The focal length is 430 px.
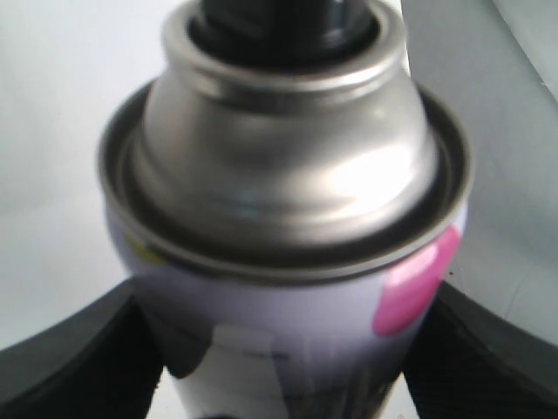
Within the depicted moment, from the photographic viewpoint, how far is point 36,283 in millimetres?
199

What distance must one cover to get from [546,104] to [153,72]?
1.987 ft

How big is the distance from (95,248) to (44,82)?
8.3cm

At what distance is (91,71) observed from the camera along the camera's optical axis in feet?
0.723

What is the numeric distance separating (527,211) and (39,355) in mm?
773

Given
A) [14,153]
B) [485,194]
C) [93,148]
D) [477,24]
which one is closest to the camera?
[14,153]

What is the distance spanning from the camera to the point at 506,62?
651 mm

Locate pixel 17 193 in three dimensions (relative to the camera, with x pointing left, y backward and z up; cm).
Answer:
(11.7, -19.4, -0.1)

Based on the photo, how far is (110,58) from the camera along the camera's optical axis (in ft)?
0.748

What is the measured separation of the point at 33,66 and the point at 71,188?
5.9 centimetres

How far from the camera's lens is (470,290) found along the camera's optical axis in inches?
32.04

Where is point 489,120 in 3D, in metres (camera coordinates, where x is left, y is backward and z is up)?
(-0.338, -0.694, 0.115)

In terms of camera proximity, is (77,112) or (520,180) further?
(520,180)

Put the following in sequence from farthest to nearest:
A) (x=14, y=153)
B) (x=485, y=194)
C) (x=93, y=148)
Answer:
(x=485, y=194)
(x=93, y=148)
(x=14, y=153)

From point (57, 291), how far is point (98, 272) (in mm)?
21

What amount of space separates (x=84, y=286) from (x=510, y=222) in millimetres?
707

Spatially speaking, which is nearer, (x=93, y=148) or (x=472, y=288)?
(x=93, y=148)

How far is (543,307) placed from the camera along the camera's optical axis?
2.419 feet

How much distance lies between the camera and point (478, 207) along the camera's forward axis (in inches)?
29.77

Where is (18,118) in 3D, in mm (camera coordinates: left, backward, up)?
(117, -195, 33)

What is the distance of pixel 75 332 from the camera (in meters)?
0.076

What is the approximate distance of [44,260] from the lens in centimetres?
20.2
